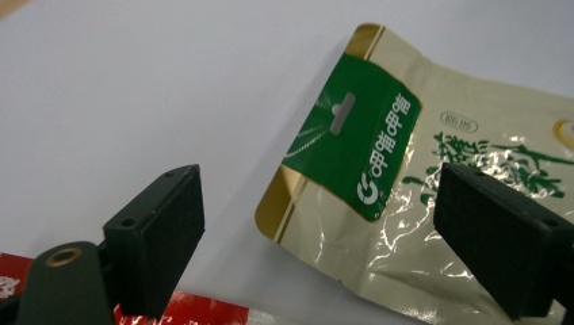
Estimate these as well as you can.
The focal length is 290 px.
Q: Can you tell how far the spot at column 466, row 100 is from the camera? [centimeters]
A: The spot at column 466, row 100 sits about 14.9 centimeters away.
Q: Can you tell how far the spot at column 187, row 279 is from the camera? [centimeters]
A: The spot at column 187, row 279 sits about 12.5 centimeters away.
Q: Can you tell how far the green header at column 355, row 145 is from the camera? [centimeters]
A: The green header at column 355, row 145 sits about 12.7 centimeters away.
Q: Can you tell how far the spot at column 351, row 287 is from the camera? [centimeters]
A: The spot at column 351, row 287 sits about 10.8 centimeters away.
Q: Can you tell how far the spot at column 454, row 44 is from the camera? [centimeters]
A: The spot at column 454, row 44 sits about 16.8 centimeters away.
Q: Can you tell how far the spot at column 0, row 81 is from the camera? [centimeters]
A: The spot at column 0, row 81 sits about 19.3 centimeters away.
